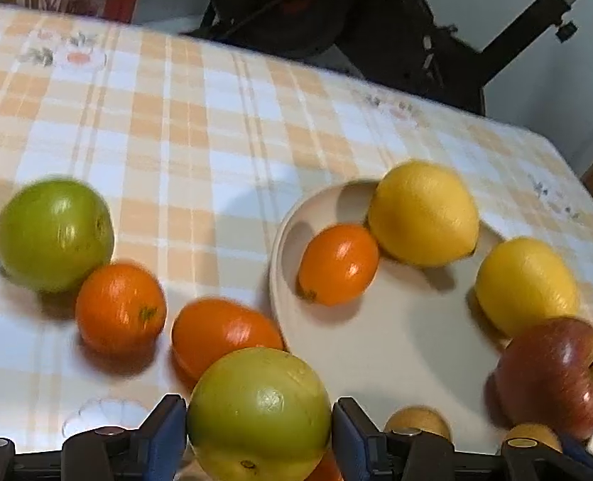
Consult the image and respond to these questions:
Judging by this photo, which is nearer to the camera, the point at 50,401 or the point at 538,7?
the point at 50,401

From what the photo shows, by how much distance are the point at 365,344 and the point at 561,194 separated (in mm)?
353

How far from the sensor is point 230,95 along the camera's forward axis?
0.363 m

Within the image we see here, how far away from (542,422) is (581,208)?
0.353 metres

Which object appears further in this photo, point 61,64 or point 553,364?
point 61,64

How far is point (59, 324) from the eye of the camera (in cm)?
19.3

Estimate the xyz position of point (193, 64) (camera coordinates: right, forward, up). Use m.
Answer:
(-0.074, 0.376, 0.132)

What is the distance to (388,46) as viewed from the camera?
118.1cm

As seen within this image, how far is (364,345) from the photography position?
244 millimetres

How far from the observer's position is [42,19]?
35.2cm

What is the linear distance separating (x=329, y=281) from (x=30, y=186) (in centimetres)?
13.3

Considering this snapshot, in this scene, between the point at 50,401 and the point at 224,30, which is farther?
the point at 224,30

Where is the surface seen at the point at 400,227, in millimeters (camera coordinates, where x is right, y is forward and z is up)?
(53, 269, 7)

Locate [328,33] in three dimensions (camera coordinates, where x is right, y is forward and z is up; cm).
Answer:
(8.4, 124.4, 51.2)

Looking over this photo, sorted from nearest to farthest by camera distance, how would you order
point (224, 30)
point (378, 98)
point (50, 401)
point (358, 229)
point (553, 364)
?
point (50, 401)
point (553, 364)
point (358, 229)
point (378, 98)
point (224, 30)

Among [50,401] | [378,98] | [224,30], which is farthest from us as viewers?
[224,30]

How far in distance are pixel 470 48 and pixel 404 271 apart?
37.36 inches

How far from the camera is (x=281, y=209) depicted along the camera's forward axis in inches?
11.61

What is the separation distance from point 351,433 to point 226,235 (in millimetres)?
162

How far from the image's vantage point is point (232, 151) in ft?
1.038

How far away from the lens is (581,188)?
53.9 cm

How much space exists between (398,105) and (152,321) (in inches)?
13.74

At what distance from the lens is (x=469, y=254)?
282 millimetres
